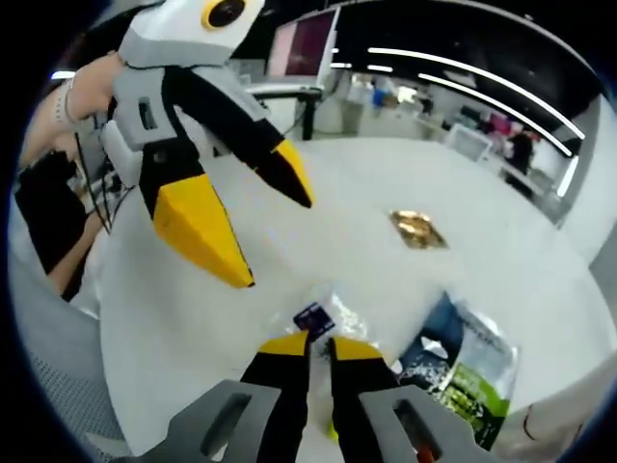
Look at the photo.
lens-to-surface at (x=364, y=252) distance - 0.186 m
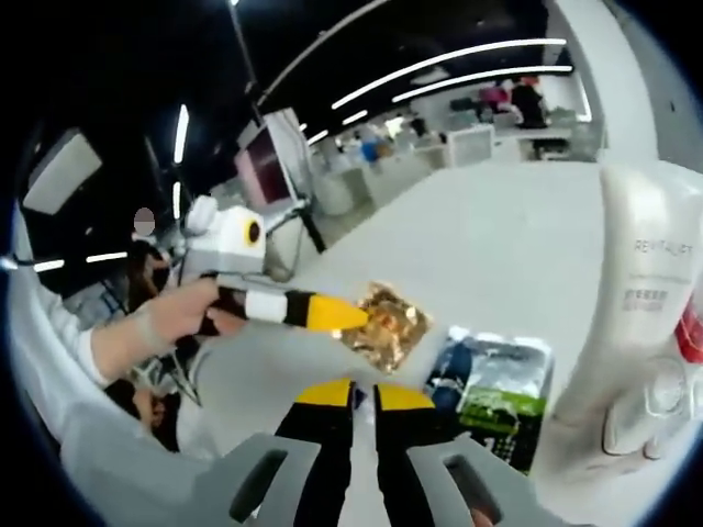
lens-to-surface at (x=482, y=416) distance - 0.145 m
